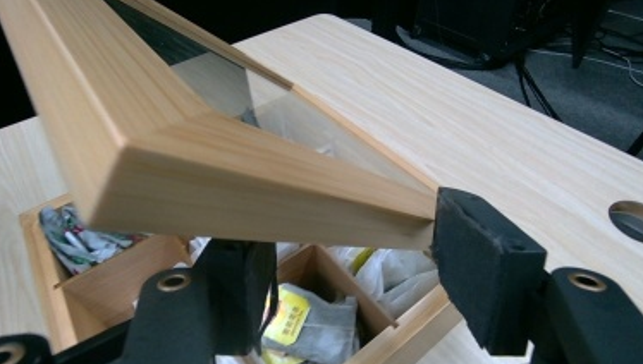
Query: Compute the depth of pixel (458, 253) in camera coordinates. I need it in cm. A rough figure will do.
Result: 9 cm
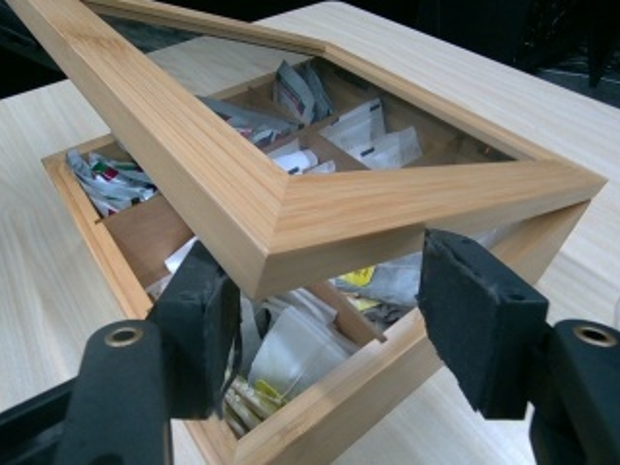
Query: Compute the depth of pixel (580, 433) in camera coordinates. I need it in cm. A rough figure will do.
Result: 5 cm
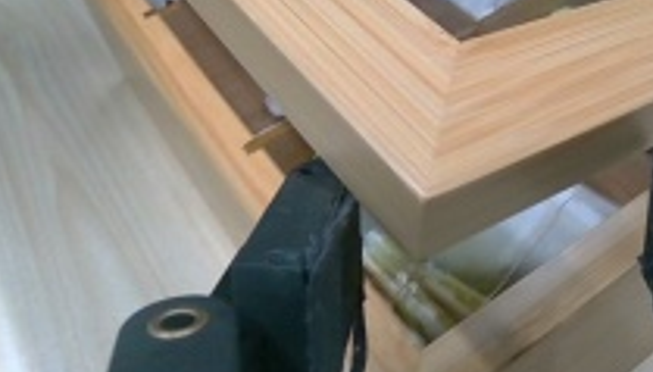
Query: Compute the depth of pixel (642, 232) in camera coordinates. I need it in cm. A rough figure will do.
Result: 13 cm
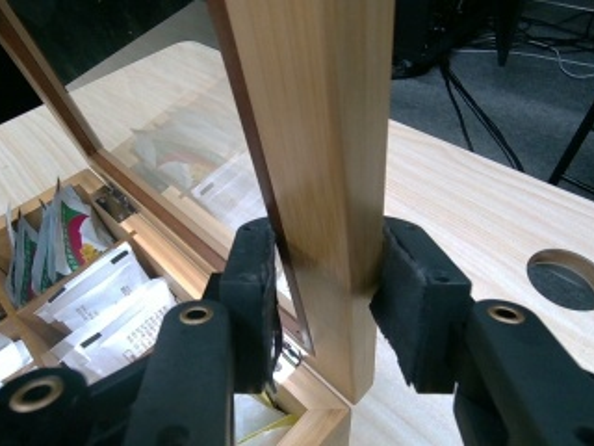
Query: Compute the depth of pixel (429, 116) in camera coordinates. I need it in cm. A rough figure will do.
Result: 147 cm
